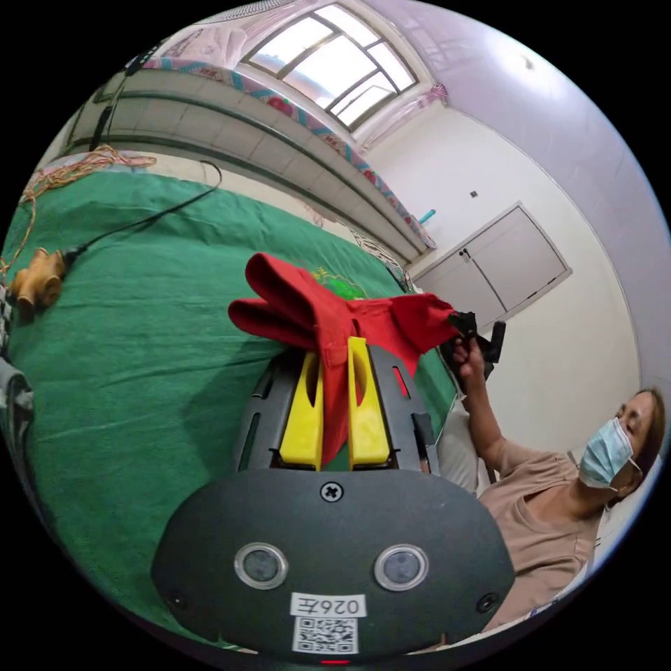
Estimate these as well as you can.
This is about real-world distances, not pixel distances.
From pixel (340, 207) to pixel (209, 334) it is 1.416 metres.
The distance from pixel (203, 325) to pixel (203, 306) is 0.027 metres.
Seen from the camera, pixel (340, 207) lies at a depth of 1.224 metres.
